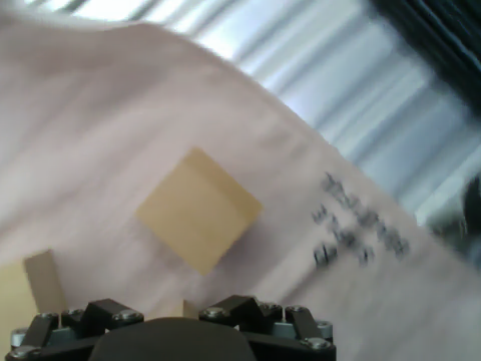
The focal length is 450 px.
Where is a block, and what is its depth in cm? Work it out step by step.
Position in the image: (199, 210)
Endpoints: (164, 179), (234, 241)
Size in the image = sqrt((234 - 164)^2 + (241 - 179)^2) = 94 px
Actual size: about 5.8 cm
Depth = focal length * actual size / size in the image = 450 * 5.8 / 94 = 27.8 cm
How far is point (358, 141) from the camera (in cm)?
34.4
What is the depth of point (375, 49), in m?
0.35
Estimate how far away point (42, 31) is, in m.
0.34
